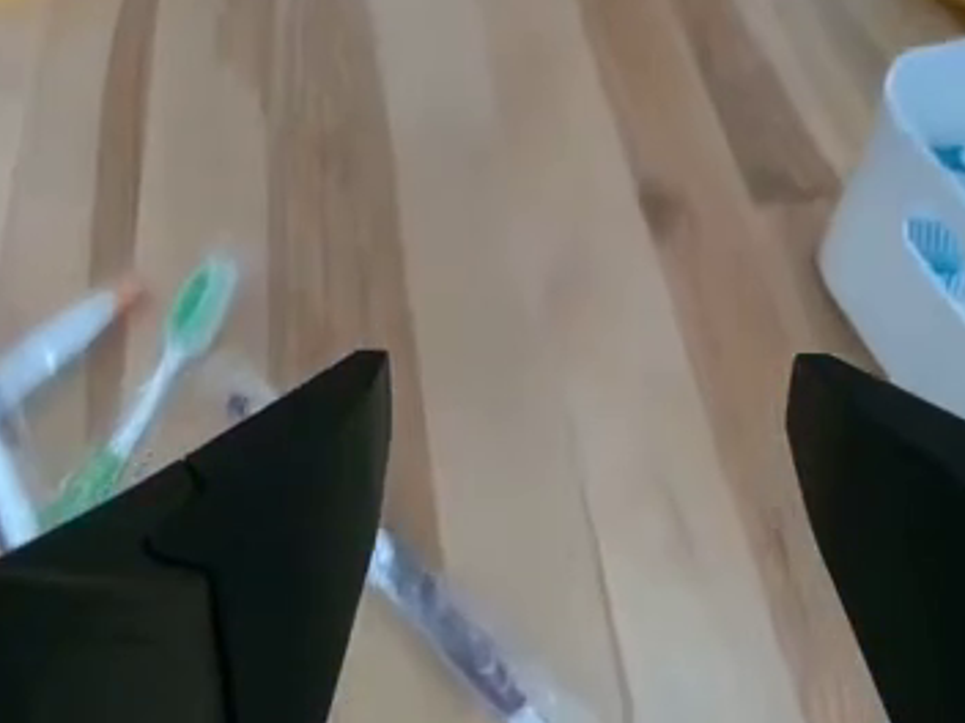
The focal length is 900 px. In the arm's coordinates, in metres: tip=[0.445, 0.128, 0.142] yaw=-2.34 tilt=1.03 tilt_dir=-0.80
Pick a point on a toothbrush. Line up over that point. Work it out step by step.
Toothbrush: pixel (206, 291)
Where the gripper would land: (511, 675)
Offset right in the image ≈ -0.101 m
Offset up in the image ≈ 0.113 m
Image right, in the arm's axes = (cos(yaw), sin(yaw)) = (cos(-2.34), sin(-2.34)) = (-0.696, -0.718)
Image up, in the arm's axes = (-sin(yaw), cos(yaw)) = (0.718, -0.696)
Move = offset right × image right + offset up × image up = -0.101 × (-0.696, -0.718) + 0.113 × (0.718, -0.696) = (0.151, -0.006) m
Goal = tip + move = (0.445, 0.128) + (0.151, -0.006) = (0.596, 0.122) m
Distance to move = √(0.151² + (-0.006)²) = 0.151 m
Lined up already (within 0.02 m)? 0.151 ≥ 0.02, so no
